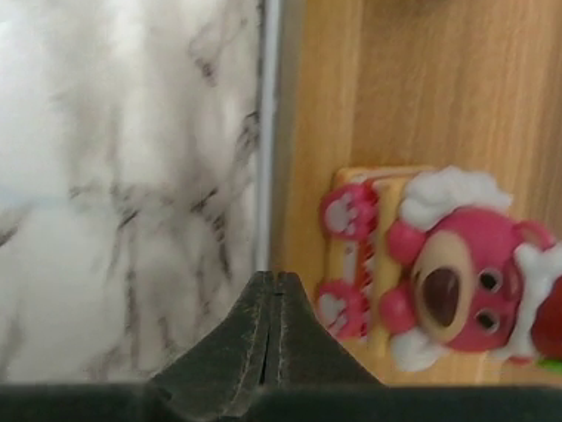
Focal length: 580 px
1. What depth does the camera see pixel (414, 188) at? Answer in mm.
About 138 mm
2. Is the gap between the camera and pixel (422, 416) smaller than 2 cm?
No
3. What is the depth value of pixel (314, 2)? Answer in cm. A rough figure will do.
About 14 cm
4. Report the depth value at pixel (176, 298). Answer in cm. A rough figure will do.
About 16 cm
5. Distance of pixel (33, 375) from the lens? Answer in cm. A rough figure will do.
About 14 cm
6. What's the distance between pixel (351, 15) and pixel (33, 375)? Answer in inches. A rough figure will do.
About 5 in
